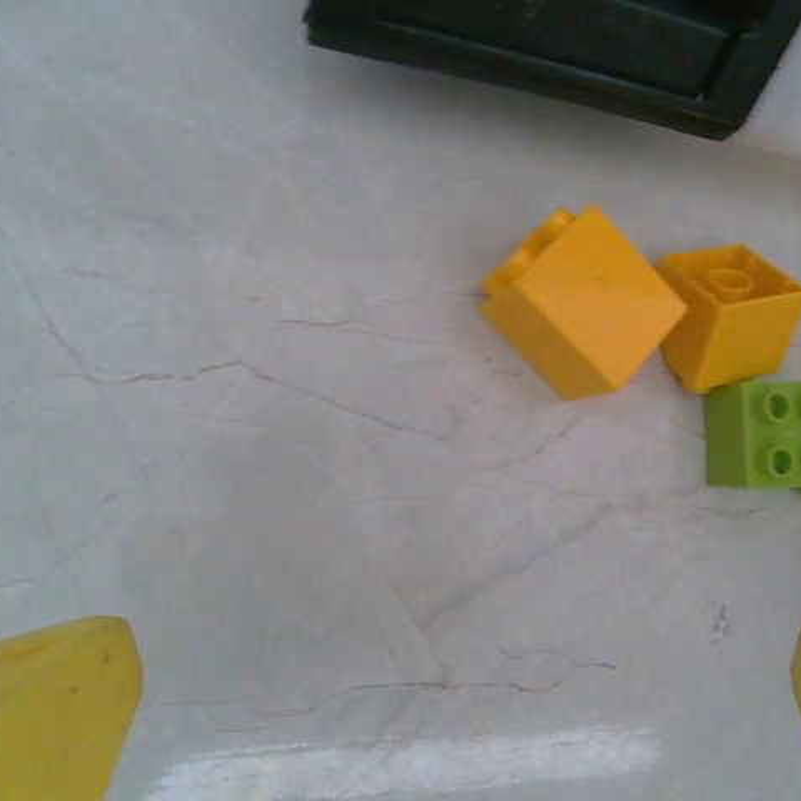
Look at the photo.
Pushing the lime green lego at (766, 426) rightward: does that bring it nearer the image centre?
Answer:
no
If you push the yellow brick at (733, 334) sideways from its right side, as seen from the camera, does it move toward the gripper or away from the gripper?
Answer:
toward the gripper
Would the lime green lego at (766, 426) be left of centre in a horizontally flipped copy of this image?
Answer:
yes
